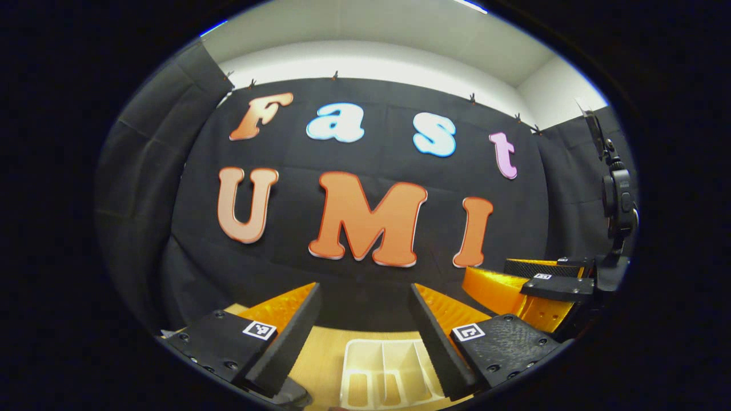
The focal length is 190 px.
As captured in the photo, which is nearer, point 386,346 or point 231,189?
point 386,346

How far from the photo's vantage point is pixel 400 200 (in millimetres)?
588

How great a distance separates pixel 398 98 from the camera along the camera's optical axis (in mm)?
644

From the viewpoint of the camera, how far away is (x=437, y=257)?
58.3 centimetres

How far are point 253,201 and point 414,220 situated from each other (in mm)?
578

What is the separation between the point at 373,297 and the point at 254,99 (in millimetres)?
1131

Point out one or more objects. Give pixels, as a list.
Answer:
- light wooden table (325, 354)

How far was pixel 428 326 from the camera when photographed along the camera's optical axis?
0.08 meters

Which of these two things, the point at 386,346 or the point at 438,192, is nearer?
the point at 386,346

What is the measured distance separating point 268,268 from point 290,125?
24.79 inches

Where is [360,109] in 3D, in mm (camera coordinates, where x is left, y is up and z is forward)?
(17, 451, 632)

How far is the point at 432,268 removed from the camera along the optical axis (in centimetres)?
58.0

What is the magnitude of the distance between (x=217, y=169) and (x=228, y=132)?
0.698ft

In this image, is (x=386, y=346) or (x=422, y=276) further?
(x=422, y=276)

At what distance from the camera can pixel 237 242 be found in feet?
1.88

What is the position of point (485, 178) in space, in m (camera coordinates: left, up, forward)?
(-0.488, 0.138, 0.615)

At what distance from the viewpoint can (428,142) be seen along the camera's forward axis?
0.62 metres

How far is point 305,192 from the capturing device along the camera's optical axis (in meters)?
0.59
